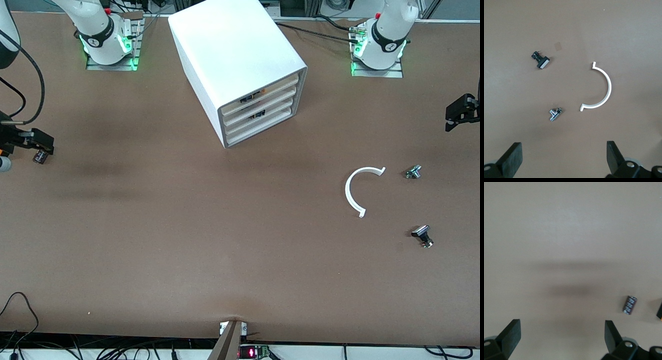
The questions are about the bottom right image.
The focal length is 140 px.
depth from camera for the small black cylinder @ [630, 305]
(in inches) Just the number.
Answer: 19.2
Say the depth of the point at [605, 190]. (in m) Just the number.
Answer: 0.440
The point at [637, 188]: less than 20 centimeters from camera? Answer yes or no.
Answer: No
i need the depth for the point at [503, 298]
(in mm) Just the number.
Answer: 509
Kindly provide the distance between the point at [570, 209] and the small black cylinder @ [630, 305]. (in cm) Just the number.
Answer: 37.4
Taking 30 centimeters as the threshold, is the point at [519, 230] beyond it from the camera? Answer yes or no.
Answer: Yes
